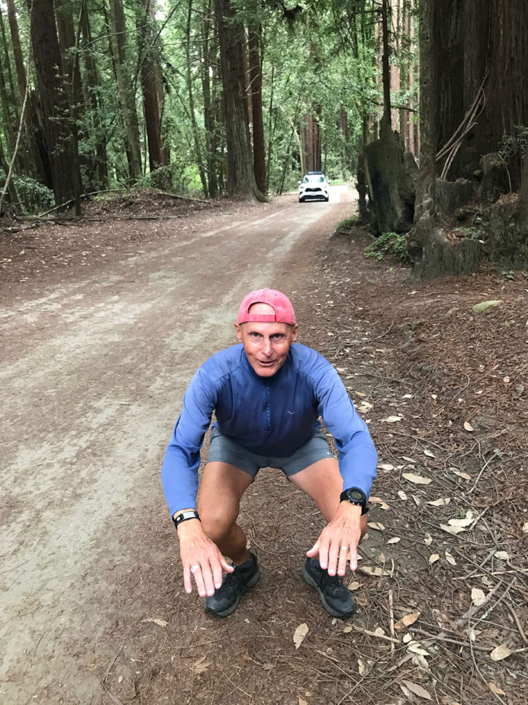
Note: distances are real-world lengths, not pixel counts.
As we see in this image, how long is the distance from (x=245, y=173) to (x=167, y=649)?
23.4 metres

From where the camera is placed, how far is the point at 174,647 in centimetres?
228

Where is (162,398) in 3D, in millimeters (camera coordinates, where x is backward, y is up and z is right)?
(-4660, -415, -922)

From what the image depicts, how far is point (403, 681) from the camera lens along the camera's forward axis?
2127 millimetres

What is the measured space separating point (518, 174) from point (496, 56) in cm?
214

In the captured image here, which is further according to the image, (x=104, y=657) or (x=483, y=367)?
(x=483, y=367)

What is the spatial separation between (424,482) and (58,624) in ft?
7.54

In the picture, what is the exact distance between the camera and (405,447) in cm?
380

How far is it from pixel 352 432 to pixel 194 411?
72 cm

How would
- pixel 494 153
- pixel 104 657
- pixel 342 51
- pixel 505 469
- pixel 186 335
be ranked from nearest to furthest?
pixel 104 657 → pixel 505 469 → pixel 186 335 → pixel 494 153 → pixel 342 51

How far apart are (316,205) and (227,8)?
8.97 m

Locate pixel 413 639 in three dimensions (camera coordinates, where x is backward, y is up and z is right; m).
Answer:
(-2.32, -1.29, 0.68)

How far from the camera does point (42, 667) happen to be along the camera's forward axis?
218 centimetres

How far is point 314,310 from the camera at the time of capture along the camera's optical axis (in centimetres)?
716

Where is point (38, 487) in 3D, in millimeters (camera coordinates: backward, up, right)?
(-3396, -895, -1491)

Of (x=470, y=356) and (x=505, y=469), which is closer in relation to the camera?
(x=505, y=469)

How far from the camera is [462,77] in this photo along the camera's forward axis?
944 centimetres

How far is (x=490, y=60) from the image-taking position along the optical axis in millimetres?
8625

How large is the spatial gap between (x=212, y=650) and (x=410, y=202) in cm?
897

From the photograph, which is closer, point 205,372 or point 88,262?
point 205,372

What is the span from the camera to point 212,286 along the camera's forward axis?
342 inches

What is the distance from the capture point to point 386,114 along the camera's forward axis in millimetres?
11195

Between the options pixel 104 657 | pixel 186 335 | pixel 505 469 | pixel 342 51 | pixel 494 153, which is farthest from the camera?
pixel 342 51
